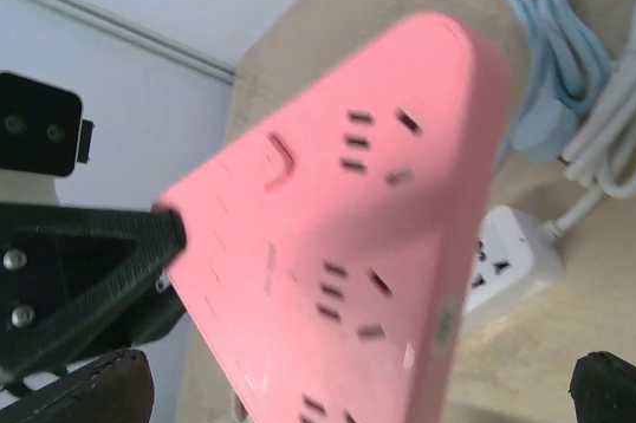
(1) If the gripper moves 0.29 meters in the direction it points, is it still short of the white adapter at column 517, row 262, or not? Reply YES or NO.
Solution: NO
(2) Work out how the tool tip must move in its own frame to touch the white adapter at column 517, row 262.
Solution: right 0.088 meters; down 0.069 meters; forward 0.156 meters
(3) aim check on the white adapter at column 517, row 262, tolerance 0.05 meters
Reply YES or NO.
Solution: NO
